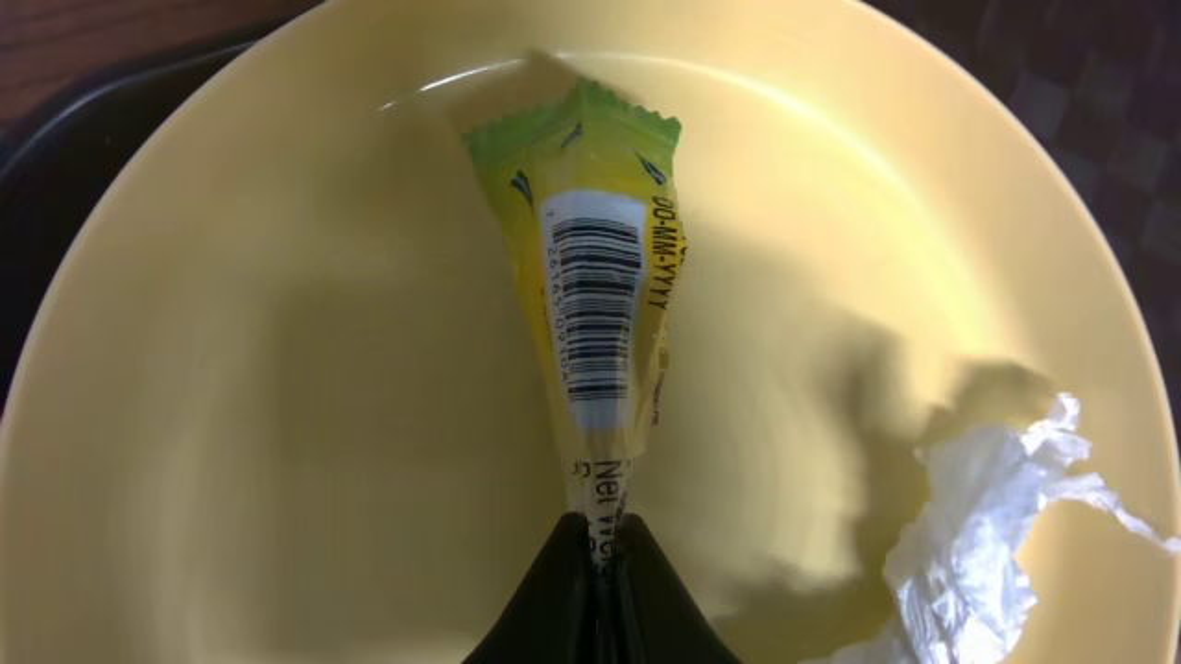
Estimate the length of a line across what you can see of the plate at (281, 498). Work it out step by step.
True span ≈ 17.4 cm
Edges: (35, 333), (1144, 328)
Span in pixels = sqrt((1144 - 35)^2 + (333 - 328)^2) = 1109 px
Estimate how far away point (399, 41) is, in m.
0.099
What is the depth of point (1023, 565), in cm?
11.1
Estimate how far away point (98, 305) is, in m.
0.090
